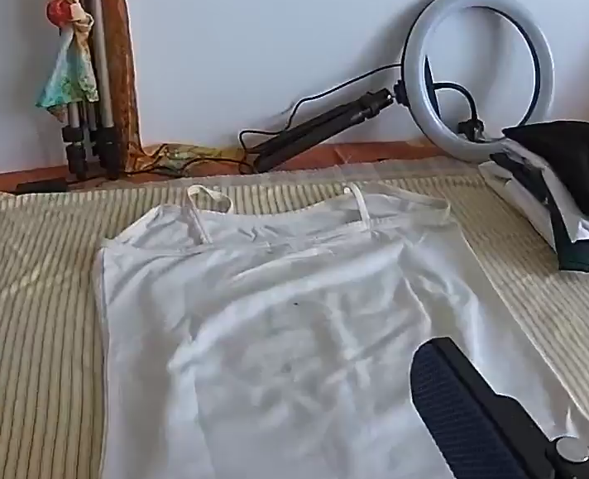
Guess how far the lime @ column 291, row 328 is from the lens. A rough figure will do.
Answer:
I don't see any lime in this image.
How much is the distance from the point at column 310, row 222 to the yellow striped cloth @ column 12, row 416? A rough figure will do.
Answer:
Approximately 35 centimeters.
